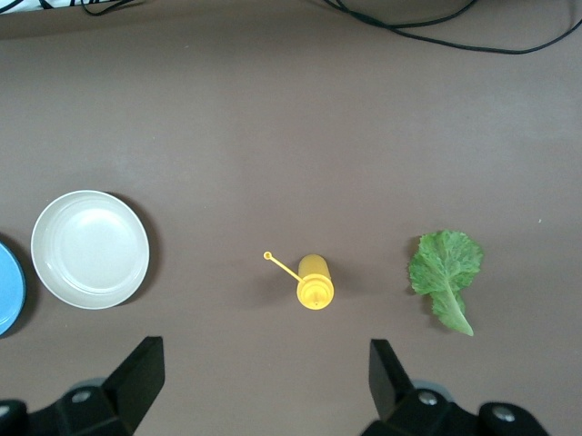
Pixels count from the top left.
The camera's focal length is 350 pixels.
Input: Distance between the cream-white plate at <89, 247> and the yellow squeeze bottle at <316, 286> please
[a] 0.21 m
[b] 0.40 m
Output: [b] 0.40 m
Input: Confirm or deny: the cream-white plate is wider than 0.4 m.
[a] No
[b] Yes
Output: [a] No
